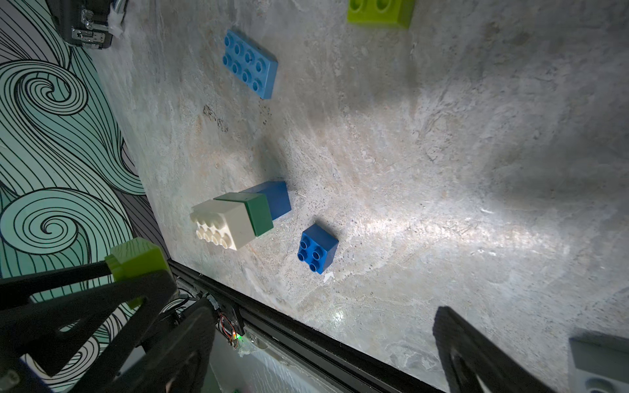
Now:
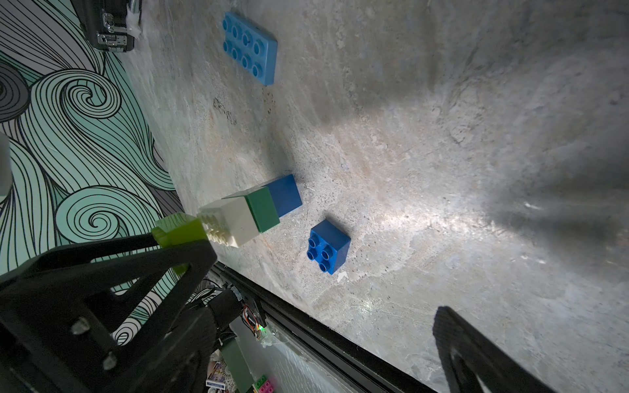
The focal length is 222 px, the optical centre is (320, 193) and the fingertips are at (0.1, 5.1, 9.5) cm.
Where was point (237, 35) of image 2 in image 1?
[239, 52]
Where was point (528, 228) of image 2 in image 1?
[483, 227]
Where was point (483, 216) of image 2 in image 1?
[450, 219]
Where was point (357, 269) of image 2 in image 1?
[343, 269]
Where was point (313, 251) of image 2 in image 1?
[303, 253]
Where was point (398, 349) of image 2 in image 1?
[379, 341]
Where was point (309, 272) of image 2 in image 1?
[295, 275]
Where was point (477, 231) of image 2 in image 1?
[446, 231]
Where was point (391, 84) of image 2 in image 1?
[380, 110]
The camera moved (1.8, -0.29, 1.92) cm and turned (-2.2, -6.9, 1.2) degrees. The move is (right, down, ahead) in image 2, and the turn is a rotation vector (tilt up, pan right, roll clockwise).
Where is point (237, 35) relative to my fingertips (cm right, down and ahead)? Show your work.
In image 1: (239, 52)
Lens distortion: small
With the camera's turn undone = (239, 52) rotated by (2.2, 6.9, -1.2) degrees = (264, 47)
Shift in x = 264 − 237 = 27 px
Pixels from centre = 264 − 320 = -56 px
Depth = (focal length × move right − pixels from centre × move ahead) / shift = (222 × 1.8 − (-56) × 1.92) / 27 = (399.6 − (-107.52)) / 27 = 507.12 / 27 = 18.8 cm
Right of the camera ≈ -7.1 cm
Down from the camera ≈ -12.6 cm
From the fingertips = (right, down, depth) − fingertips = (-7.1, -12.6, 18.8) − (0.1, 5.1, 9.5) = (-7.2, -17.7, 9.3) cm
Between the fingers? no
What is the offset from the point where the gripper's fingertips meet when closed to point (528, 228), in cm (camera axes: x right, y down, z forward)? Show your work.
In image 1: (483, 227)
Lens distortion: small
With the camera's turn undone = (483, 227) rotated by (2.2, 6.9, -1.2) degrees = (528, 217)
Shift in y = 217 − 228 = -11 px
Pixels from centre = 217 − 193 = 24 px
Depth = (focal length × move down − pixels from centre × move ahead) / shift = (222 × (-0.29) − 24 × 1.92) / (-11) = (-64.38 − 46.08) / (-11) = -110.46 / (-11) = 10.0 cm
Right of the camera = (x − centre x) × depth / focal length = (528 − 320) × 10.0 / 222 = 9.4 cm
Down from the camera = (y − centre y) × depth / focal length = (228 − 193) × 10.0 / 222 = 1.6 cm
From the fingertips = (right, down, depth) − fingertips = (9.4, 1.6, 10.0) − (0.1, 5.1, 9.5) = (9.3, -3.5, 0.5) cm
Between the fingers? no
